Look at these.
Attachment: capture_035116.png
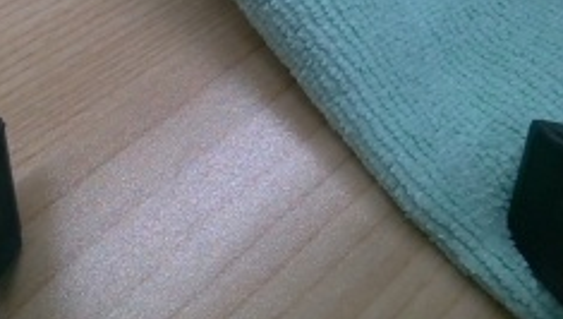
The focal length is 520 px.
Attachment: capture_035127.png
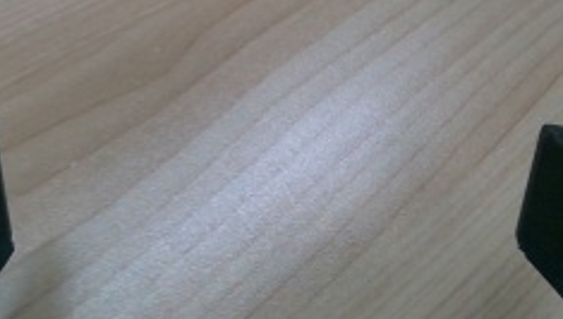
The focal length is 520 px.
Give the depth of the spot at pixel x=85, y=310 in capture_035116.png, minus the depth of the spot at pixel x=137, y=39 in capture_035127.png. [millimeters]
-51mm
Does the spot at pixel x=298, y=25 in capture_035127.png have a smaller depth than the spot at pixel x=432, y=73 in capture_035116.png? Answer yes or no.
no
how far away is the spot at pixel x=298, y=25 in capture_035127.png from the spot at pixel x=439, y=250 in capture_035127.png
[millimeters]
roughly 73mm
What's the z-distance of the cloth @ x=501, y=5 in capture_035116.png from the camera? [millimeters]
roughly 114mm
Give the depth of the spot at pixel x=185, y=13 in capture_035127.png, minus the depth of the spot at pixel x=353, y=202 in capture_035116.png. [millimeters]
44mm
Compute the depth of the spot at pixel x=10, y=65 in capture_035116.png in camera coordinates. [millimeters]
roughly 105mm
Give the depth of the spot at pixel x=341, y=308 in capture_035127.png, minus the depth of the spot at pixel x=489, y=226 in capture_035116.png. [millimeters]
21mm
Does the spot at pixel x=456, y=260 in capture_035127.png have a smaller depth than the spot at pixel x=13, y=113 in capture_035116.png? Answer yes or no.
no
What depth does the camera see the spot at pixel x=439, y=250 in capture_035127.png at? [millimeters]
roughly 124mm
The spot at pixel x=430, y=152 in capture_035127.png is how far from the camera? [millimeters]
roughly 137mm
